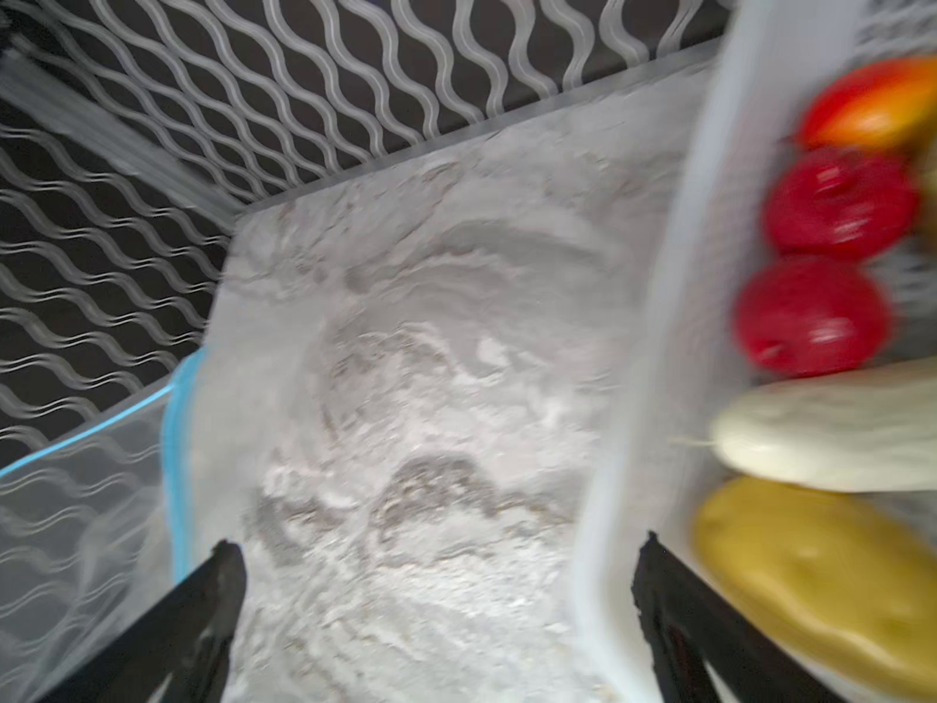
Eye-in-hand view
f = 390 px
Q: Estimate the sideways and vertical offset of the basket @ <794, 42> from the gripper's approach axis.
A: It's 20.2 cm to the right and 12.8 cm up.
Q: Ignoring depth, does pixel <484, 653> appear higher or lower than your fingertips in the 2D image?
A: Pixel <484, 653> is lower in the 2D image.
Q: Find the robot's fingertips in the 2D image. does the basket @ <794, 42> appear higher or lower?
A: In the 2D image, the basket @ <794, 42> appears higher than the robot's fingertips.
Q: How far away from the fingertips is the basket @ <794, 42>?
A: That's about 31.4 cm.
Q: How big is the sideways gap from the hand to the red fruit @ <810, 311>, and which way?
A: 17.1 cm to the right, approximately.
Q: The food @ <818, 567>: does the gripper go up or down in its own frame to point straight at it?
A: To aim directly at the food @ <818, 567>, the end effector must shift, in its own frame, down.
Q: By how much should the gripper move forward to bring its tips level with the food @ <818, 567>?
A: Approx. 4.0 cm.
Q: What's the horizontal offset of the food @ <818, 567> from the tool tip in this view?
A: 15.4 cm to the right, more or less.
